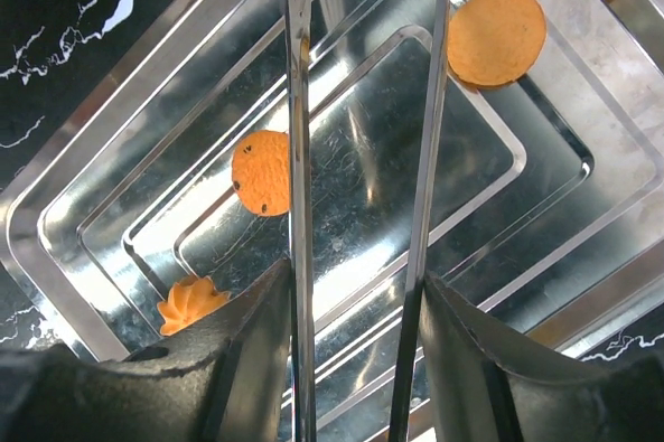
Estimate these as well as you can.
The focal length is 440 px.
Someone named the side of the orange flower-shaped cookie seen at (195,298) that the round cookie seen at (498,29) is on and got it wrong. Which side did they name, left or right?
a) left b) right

a)

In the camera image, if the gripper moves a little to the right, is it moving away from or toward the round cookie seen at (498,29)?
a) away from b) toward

b)

